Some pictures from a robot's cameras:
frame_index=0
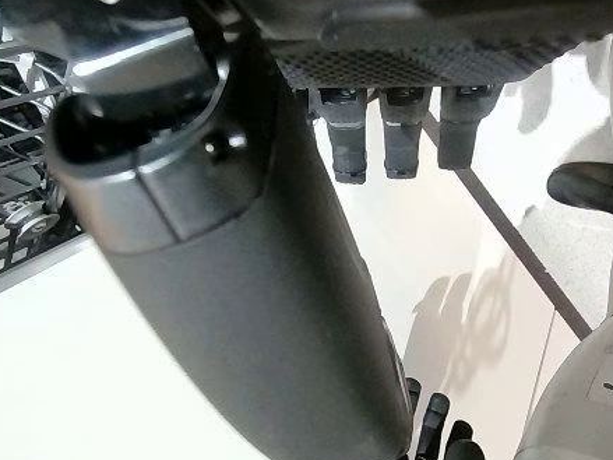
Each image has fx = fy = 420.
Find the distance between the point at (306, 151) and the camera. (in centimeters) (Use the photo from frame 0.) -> 6.3 cm
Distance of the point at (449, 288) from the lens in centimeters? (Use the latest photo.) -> 58.7 cm
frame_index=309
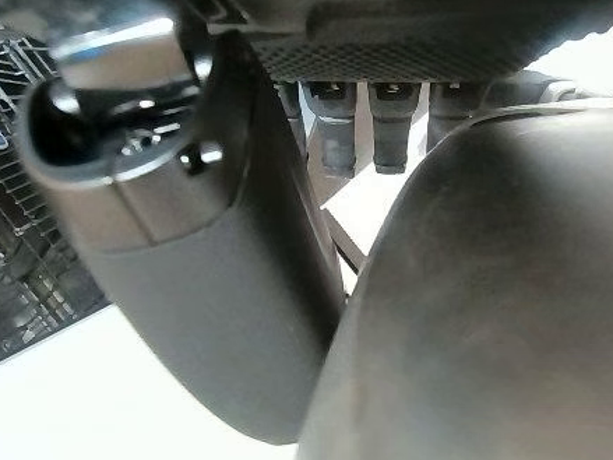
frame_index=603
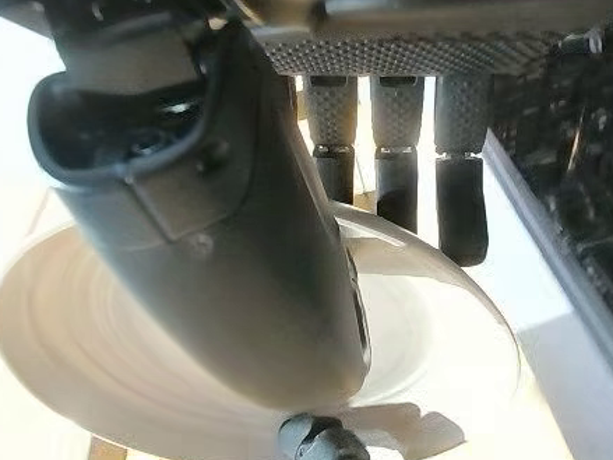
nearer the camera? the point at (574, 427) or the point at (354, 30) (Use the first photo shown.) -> The point at (354, 30)
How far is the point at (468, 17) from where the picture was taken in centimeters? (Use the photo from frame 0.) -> 5.9 cm
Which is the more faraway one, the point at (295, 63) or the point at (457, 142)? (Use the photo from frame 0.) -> The point at (457, 142)
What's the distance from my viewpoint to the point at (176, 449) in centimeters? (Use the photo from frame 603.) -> 20.9 cm
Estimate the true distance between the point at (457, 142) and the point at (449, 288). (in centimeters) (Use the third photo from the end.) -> 47.8 cm
